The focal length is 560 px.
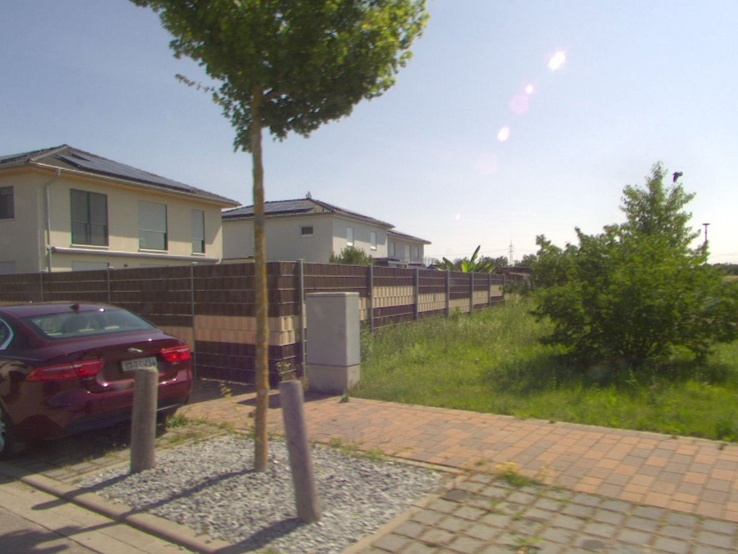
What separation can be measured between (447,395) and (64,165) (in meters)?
20.2

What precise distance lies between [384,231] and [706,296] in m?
36.9

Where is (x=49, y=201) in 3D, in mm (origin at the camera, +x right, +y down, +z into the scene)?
(-11877, -2676, 21824)

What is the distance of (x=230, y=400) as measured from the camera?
754 centimetres

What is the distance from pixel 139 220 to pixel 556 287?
71.9 feet

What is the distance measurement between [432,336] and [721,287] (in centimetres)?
541

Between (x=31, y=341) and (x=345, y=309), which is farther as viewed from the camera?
(x=345, y=309)

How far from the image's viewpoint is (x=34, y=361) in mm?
5205

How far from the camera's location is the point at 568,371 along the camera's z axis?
805cm

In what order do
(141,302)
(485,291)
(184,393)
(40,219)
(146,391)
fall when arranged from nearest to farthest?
(146,391), (184,393), (141,302), (485,291), (40,219)

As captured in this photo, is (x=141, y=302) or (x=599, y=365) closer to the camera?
(x=599, y=365)

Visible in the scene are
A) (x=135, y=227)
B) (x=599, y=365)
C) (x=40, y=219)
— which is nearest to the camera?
(x=599, y=365)

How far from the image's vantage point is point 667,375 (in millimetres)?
7581

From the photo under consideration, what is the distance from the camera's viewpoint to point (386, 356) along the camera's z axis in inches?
405

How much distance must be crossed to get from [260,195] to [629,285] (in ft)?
16.9

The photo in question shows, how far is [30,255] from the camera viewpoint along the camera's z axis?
2184 centimetres

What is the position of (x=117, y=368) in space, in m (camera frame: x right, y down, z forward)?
(-2.44, 0.86, 5.58)

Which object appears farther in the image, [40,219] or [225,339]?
[40,219]

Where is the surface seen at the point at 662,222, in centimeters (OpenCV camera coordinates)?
(818, -145, 1517)

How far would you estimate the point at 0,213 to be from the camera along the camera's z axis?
2264cm

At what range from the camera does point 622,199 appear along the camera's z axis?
16102 mm

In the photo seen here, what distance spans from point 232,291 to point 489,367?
426 cm

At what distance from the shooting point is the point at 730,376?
723cm
